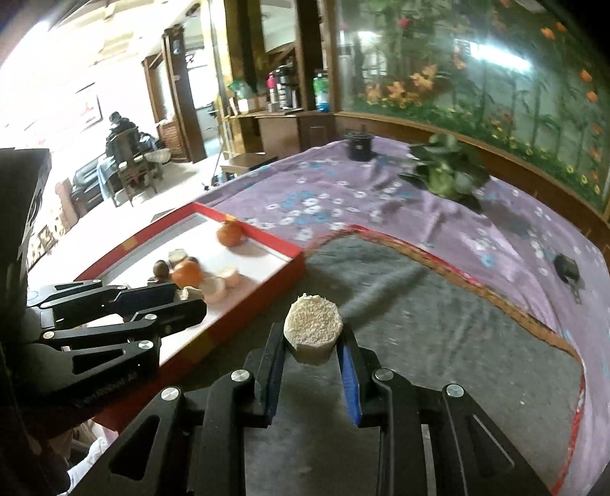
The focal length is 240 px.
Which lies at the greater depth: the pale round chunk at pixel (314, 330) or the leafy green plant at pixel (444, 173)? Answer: The leafy green plant.
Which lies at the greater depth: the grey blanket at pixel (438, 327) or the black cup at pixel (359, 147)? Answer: The black cup.
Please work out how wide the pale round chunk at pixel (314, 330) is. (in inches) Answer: 1.0 in.
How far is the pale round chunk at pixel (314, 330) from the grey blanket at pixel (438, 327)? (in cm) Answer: 15.3 cm.
